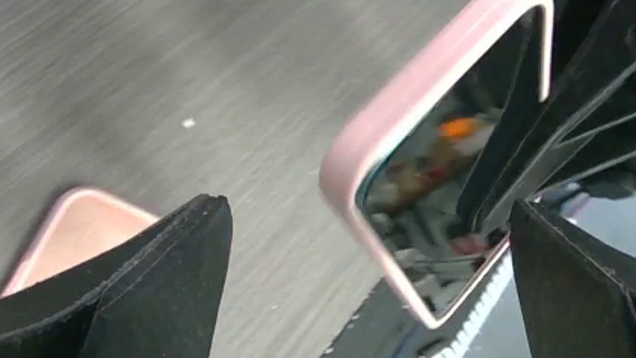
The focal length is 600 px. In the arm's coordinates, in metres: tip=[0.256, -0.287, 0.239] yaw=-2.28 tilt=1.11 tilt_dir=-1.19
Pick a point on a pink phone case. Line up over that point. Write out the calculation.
Pink phone case: pixel (402, 103)
Spot straight below the gripper: (369, 205)
Error right in the picture ≈ -0.009 m (as if seen from straight overhead; perspective puts the point's pixel right of the landing spot)
Error up in the picture ≈ 0.024 m
Picture right, in the arm's axes = (cos(yaw), sin(yaw)) = (cos(-2.28), sin(-2.28)) = (-0.651, -0.759)
Picture up, in the arm's axes = (-sin(yaw), cos(yaw)) = (0.759, -0.651)
Move = error right × picture right + error up × picture up = -0.009 × (-0.651, -0.759) + 0.024 × (0.759, -0.651) = (0.024, -0.009) m
New position = tip + move = (0.256, -0.287) + (0.024, -0.009) = (0.280, -0.296) m
Length of the move = √(0.024² + (-0.009)²) = 0.026 m
Lined up before the move (within 0.02 m)? 0.026 ≥ 0.02, so no
